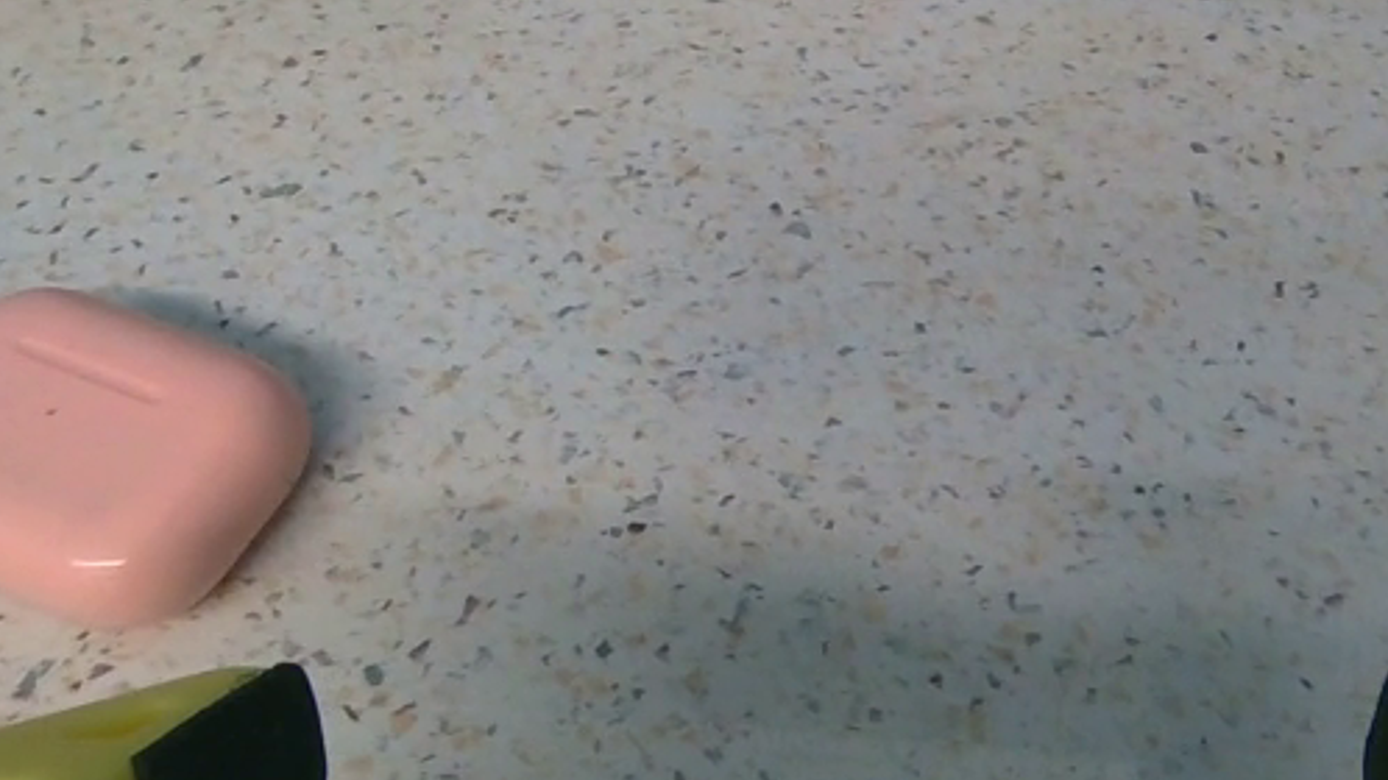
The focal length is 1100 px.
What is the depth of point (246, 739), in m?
0.084
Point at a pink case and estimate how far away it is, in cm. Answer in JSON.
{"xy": [101, 452], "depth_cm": 15.2}
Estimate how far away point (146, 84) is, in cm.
22.7
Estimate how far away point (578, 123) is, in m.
0.227
